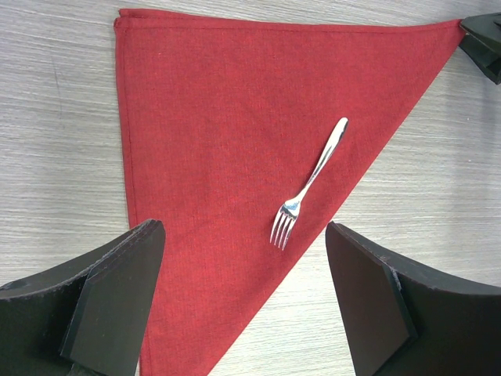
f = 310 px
- left/right distance from the fingertips to the fork at [286, 218]
Reply in plain English.
- I'd say 4.8 centimetres right.
- What lateral offset do the fingertips have to make up to be aligned with the dark red cloth napkin at [232, 105]? Reply in plain English.
- For the dark red cloth napkin at [232, 105]: 1.8 centimetres left.
- would 30 centimetres of forward travel leave the gripper short of the fork at [286, 218]
Return a boolean.
- false
